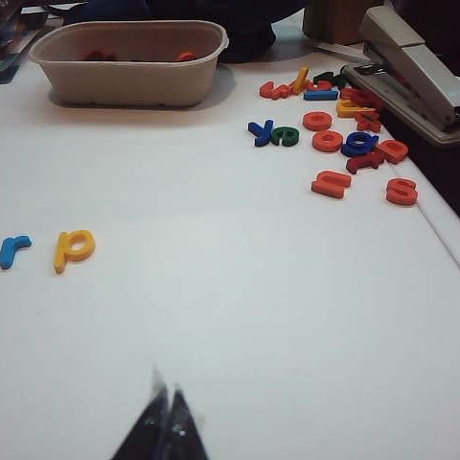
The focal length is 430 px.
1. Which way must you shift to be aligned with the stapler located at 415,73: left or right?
right
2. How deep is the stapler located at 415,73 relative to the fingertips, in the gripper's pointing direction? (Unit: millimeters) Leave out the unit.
310
